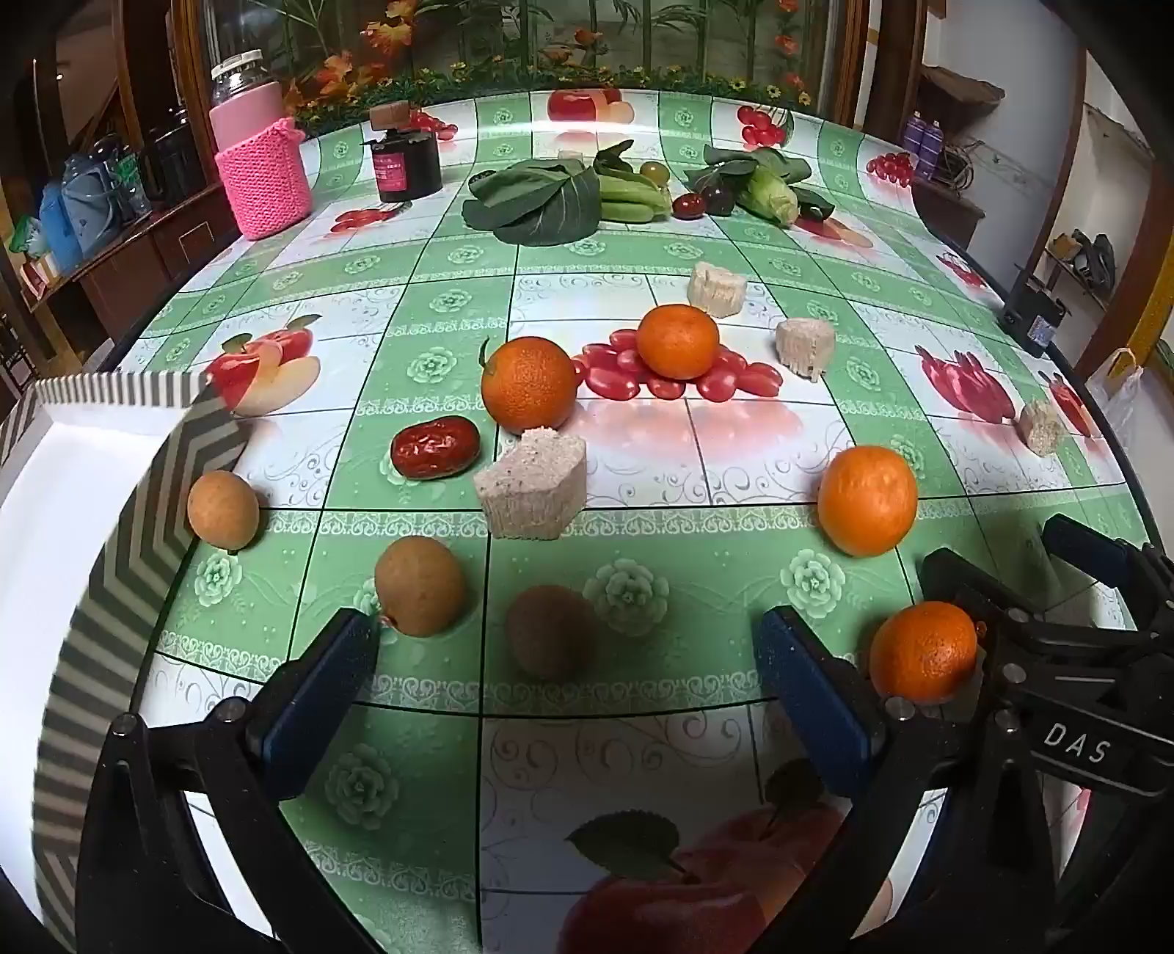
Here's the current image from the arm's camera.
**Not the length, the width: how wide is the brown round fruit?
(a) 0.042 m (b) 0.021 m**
b

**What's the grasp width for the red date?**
0.018 m.

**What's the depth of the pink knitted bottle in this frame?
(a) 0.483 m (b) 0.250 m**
b

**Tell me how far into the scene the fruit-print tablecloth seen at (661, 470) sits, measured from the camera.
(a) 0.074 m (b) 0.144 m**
b

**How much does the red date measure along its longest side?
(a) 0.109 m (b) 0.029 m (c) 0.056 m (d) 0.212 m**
b

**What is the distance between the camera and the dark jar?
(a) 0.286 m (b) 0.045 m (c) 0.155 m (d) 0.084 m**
a

